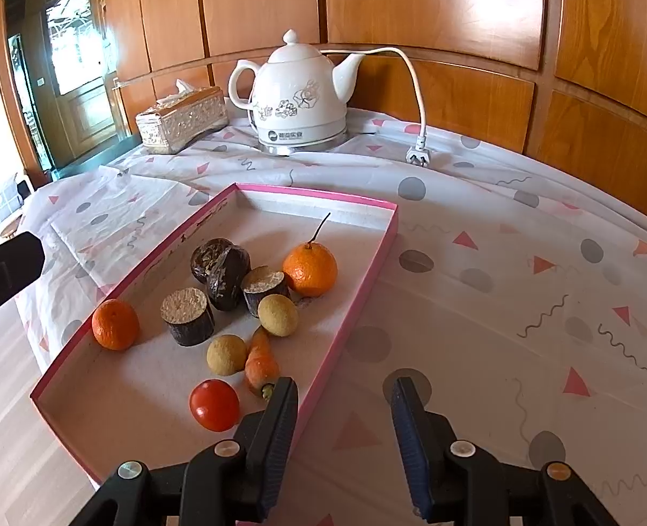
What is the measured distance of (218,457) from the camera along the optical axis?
68 mm

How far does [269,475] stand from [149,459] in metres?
0.141

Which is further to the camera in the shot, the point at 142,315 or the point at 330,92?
the point at 330,92

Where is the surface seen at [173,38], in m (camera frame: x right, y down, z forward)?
(-0.441, -0.661, 0.720)

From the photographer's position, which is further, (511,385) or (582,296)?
(582,296)

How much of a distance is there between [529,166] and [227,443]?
48.1cm

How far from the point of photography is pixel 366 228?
30.6 centimetres

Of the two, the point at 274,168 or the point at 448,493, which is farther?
the point at 274,168

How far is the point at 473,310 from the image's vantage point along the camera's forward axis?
0.230 m

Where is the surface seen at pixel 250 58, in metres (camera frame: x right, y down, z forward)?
(-0.170, -0.466, 0.633)

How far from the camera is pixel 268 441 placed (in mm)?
77

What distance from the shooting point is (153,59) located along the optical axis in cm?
83.1

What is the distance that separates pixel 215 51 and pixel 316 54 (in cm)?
41.5

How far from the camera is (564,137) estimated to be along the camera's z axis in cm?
34.7

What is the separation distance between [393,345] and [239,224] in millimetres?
206

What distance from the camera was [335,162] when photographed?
410 mm

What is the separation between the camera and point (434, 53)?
0.409m
